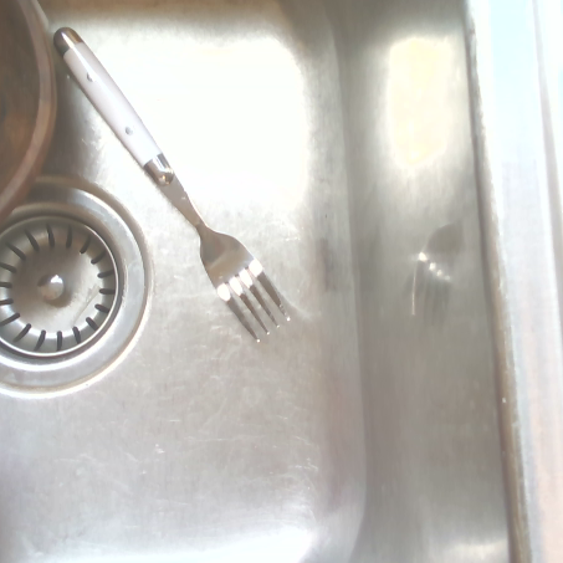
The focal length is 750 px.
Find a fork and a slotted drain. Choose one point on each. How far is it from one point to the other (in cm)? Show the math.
Fork: pixel (236, 274), depth: about 41.0 cm
Slotted drain: pixel (49, 286), depth: about 41.4 cm
Offset in the image plane: about 10.3 cm
Depth offset = 41.4 - 41.0 = 0.4 cm
Total distance = sqrt(offset in the image plane^2 + depth offset^2) = sqrt(10.3^2 + 0.4^2) = 10.3 cm
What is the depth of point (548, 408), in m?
0.204
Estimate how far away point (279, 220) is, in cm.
41.2
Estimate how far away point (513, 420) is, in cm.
20.7
